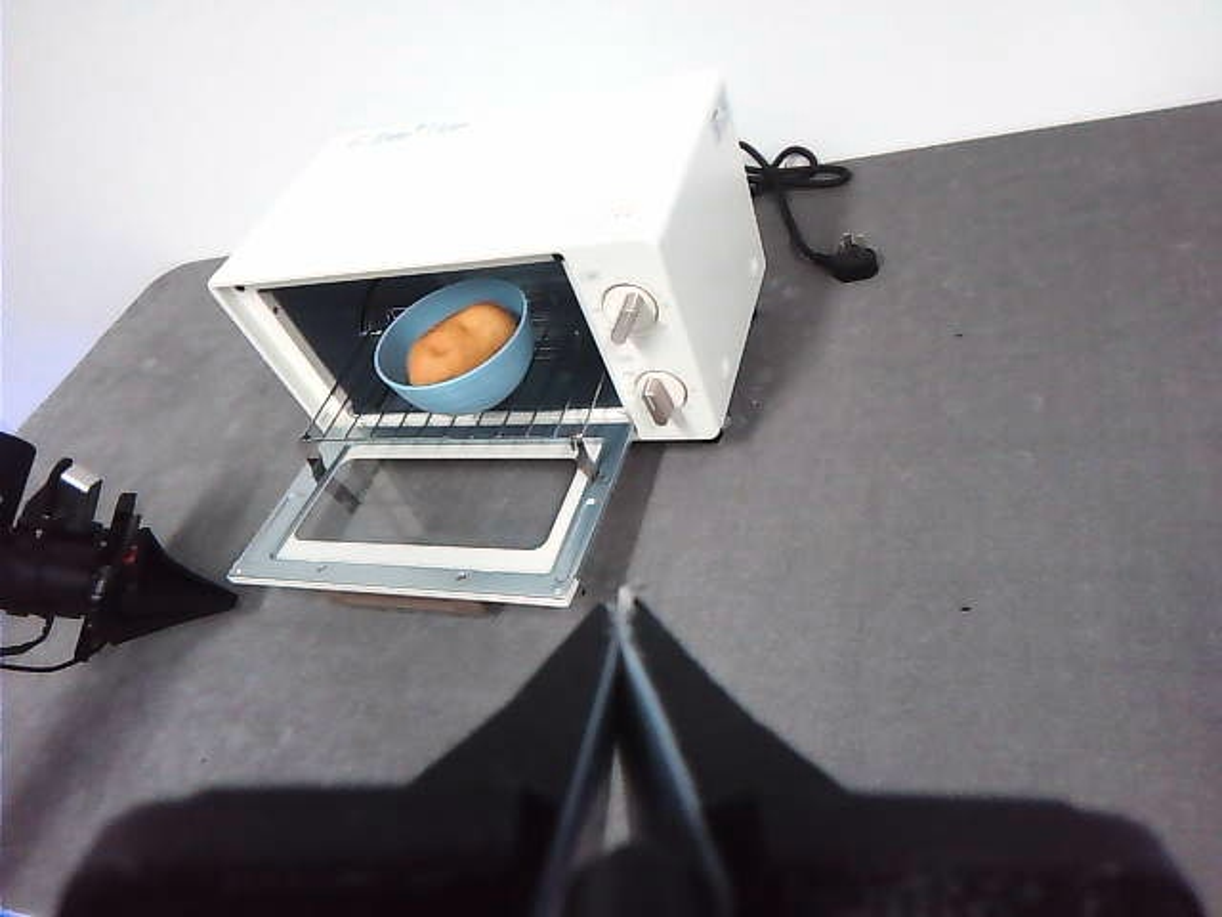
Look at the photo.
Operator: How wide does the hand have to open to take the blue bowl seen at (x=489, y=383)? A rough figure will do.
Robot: 12 centimetres
